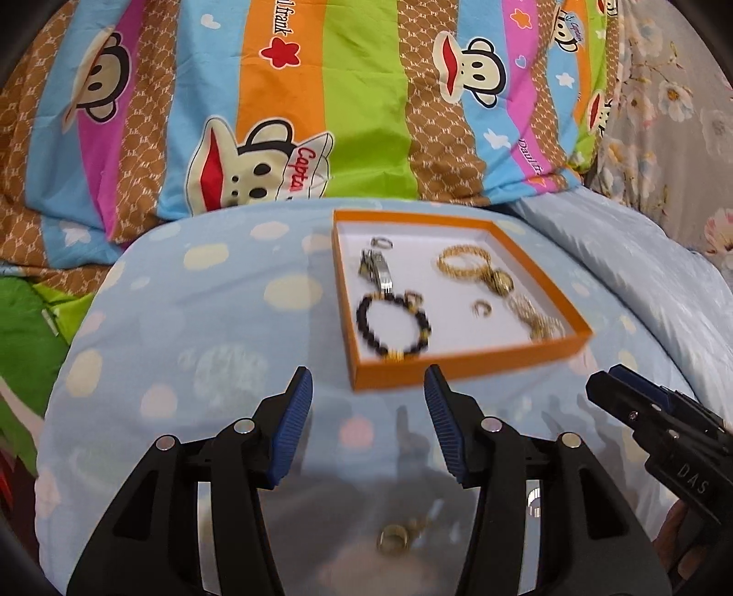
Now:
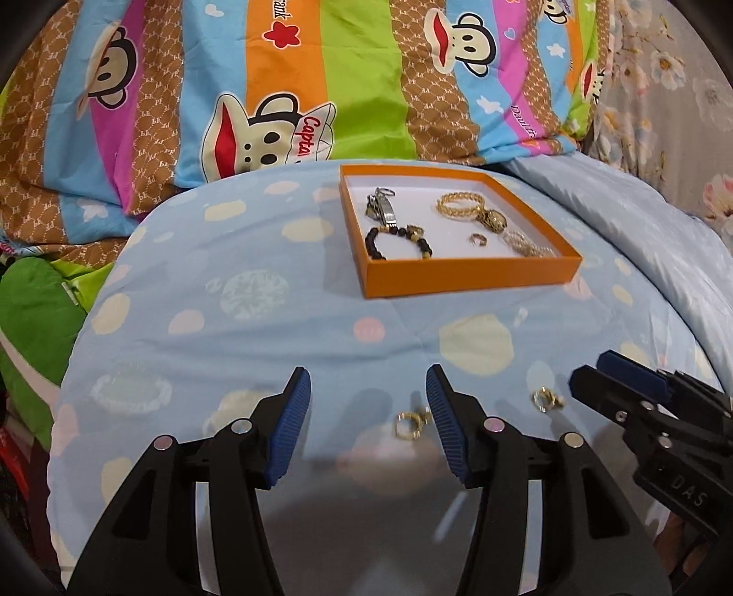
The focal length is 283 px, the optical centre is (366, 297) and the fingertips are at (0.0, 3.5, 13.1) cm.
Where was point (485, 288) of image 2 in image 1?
[487, 376]
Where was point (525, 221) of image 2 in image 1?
[532, 281]
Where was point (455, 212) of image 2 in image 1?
[457, 272]
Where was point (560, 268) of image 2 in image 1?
[567, 345]
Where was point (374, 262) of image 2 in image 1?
[364, 358]
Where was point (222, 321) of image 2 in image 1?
[196, 408]
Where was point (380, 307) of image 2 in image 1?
[370, 403]
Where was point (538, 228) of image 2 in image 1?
[546, 291]
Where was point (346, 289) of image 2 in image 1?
[331, 376]
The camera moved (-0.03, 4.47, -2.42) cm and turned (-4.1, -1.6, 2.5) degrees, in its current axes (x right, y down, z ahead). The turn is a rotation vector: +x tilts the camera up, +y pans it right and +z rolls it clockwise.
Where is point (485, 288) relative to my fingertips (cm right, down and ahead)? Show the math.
In image 1: (487, 376)
Lens distortion: too large to triangulate
Depth by eye ≈ 20.5 cm
Right of the camera ≈ 9.2 cm
Down from the camera ≈ -0.7 cm
From the fingertips = (right, down, depth) − fingertips = (9.2, -0.7, 20.5) − (0.0, 3.5, 13.1) = (9.2, -4.2, 7.4) cm
Between the fingers? no
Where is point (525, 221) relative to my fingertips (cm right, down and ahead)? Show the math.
In image 1: (532, 281)
Lens distortion: too large to triangulate
Depth by eye ≈ 28.1 cm
Right of the camera ≈ 18.4 cm
Down from the camera ≈ -8.8 cm
From the fingertips = (right, down, depth) − fingertips = (18.4, -8.8, 28.1) − (0.0, 3.5, 13.1) = (18.4, -12.3, 15.0) cm
Between the fingers? no
